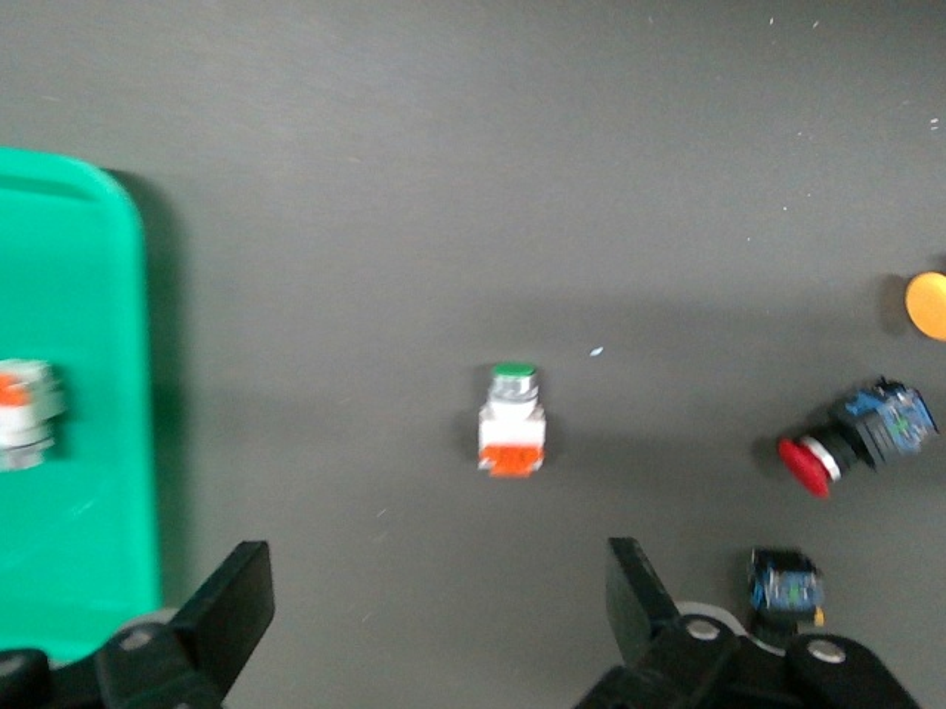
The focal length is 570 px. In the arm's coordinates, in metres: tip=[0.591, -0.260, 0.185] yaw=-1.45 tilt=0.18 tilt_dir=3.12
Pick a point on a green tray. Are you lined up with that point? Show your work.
Green tray: pixel (80, 567)
Where the gripper would land: (468, 379)
Error right in the image ~ -0.273 m
Error up in the image ~ -0.135 m
Image right, in the arm's axes = (cos(yaw), sin(yaw)) = (cos(-1.45), sin(-1.45)) = (0.121, -0.993)
Image up, in the arm's axes = (-sin(yaw), cos(yaw)) = (0.993, 0.121)
Move = error right * image right + error up * image up = -0.273 * (0.121, -0.993) + (-0.135) * (0.993, 0.121) = (-0.167, 0.255) m
Target = tip + move = (0.591, -0.260) + (-0.167, 0.255) = (0.424, -0.005) m
Length of the move = sqrt((-0.167)**2 + 0.255**2) = 0.305 m
Lined up (within 0.02 m)? 0.305 >= 0.02, so no
